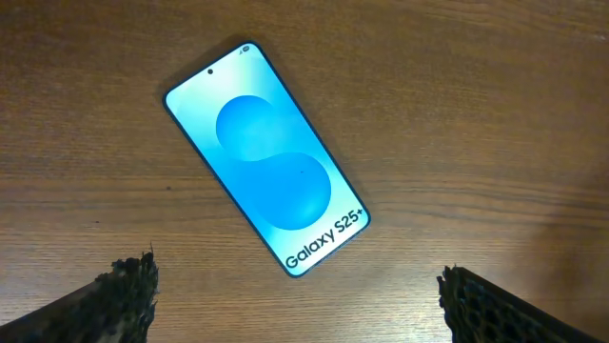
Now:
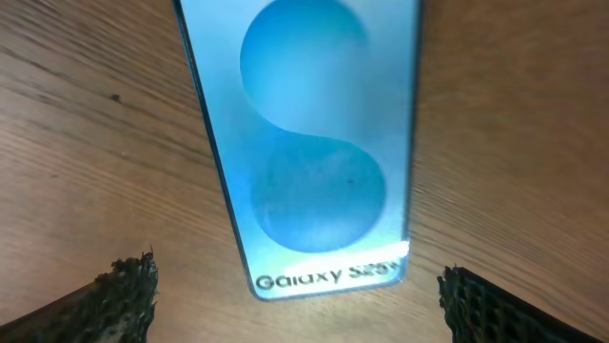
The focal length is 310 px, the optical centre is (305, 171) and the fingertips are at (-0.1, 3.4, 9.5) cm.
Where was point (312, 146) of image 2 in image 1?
[272, 162]
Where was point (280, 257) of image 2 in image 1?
[290, 238]
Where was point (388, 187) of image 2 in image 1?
[324, 166]
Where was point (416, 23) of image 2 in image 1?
[284, 87]
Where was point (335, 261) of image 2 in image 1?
[324, 225]
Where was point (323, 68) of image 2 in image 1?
[258, 124]
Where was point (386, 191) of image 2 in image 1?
[324, 168]
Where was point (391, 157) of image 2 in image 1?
[314, 149]
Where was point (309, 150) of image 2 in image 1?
[271, 165]
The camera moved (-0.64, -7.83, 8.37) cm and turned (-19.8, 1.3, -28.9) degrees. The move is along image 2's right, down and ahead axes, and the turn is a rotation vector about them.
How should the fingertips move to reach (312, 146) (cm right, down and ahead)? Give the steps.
Same point in image 1: (272, 162)
Lens distortion: small
With the camera's turn undone = (272, 162) rotated by (19.8, -1.3, 28.9) degrees = (300, 35)
Parallax in y = 35 − 146 = -111 px
Pixels from centre = 35 − 171 = -136 px
Depth = (focal length × move down − pixels from centre × move ahead) ÷ parallax = (310 × (-7.83) − (-136) × 8.37) ÷ (-111) = (-2427.3 − (-1138.32)) ÷ (-111) = -1288.98 ÷ (-111) = 11.6 cm
Right of the camera = (x − centre x) × depth ÷ focal length = (312 − 305) × 11.6 ÷ 310 = 0.3 cm
Down from the camera = (y − centre y) × depth ÷ focal length = (146 − 171) × 11.6 ÷ 310 = -0.9 cm
Offset = (right, down, depth) − fingertips = (0.3, -0.9, 11.6) − (-0.1, 3.4, 9.5) = (0.4, -4.3, 2.1) cm
Between the fingers? no
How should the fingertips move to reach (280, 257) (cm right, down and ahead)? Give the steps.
Same point in image 1: (290, 238)
Lens distortion: small
With the camera's turn undone = (290, 238) rotated by (19.8, -1.3, 28.9) degrees = (280, 117)
Parallax in y = 117 − 257 = -140 px
Pixels from centre = 117 − 171 = -54 px
Depth = (focal length × move down − pixels from centre × move ahead) ÷ parallax = (310 × (-7.83) − (-54) × 8.37) ÷ (-140) = (-2427.3 − (-451.98)) ÷ (-140) = -1975.32 ÷ (-140) = 14.1 cm
Right of the camera = (x − centre x) × depth ÷ focal length = (280 − 305) × 14.1 ÷ 310 = -1.1 cm
Down from the camera = (y − centre y) × depth ÷ focal length = (257 − 171) × 14.1 ÷ 310 = 3.9 cm
Offset = (right, down, depth) − fingertips = (-1.1, 3.9, 14.1) − (-0.1, 3.4, 9.5) = (-1.0, 0.5, 4.6) cm
Between the fingers? no
